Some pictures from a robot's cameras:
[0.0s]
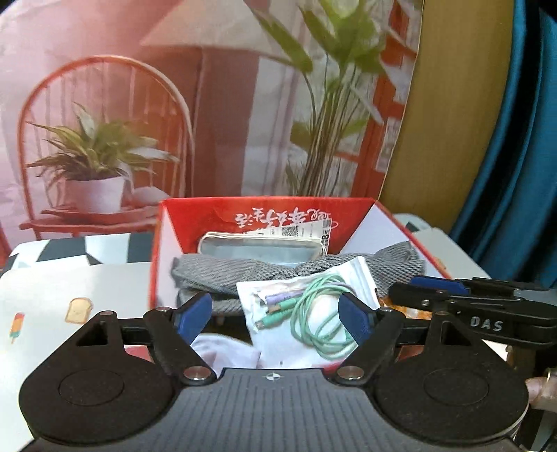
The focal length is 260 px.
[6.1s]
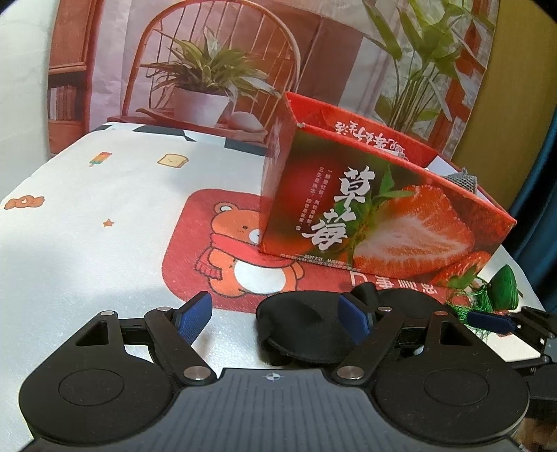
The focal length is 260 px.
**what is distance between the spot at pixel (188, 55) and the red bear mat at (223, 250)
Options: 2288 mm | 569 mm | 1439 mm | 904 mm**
569 mm

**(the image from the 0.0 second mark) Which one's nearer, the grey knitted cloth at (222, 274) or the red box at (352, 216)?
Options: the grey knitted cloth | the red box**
the grey knitted cloth

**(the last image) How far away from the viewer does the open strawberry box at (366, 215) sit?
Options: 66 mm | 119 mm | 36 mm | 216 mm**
216 mm

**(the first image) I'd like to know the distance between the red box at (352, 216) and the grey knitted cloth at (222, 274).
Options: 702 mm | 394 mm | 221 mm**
221 mm

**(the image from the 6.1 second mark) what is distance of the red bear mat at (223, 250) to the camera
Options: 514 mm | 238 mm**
238 mm

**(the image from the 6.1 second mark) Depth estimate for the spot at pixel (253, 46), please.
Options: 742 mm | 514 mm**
514 mm

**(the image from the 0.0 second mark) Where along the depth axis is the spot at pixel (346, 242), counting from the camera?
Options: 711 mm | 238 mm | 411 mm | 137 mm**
411 mm

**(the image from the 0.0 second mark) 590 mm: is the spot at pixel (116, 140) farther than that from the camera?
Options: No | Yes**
No

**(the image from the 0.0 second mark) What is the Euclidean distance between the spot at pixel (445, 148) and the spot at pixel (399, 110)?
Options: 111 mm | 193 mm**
193 mm

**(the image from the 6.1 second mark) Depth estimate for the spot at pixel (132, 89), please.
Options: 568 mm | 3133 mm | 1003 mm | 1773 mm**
568 mm

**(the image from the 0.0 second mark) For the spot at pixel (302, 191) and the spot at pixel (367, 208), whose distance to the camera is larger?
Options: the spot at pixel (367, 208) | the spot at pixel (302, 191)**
the spot at pixel (302, 191)

